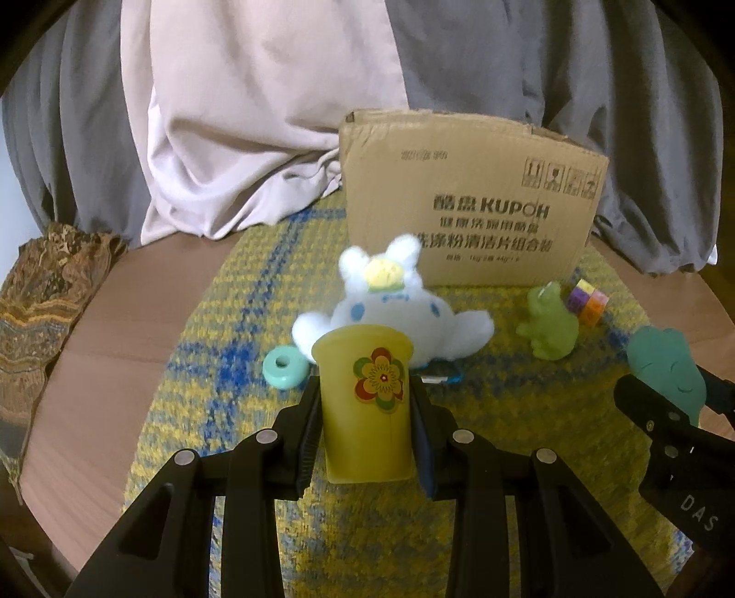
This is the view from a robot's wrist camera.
- object width the yellow cup: 0.03 m.
- the yellow cup at (363, 362) distance from the white plush dog at (384, 287): 0.09 m.
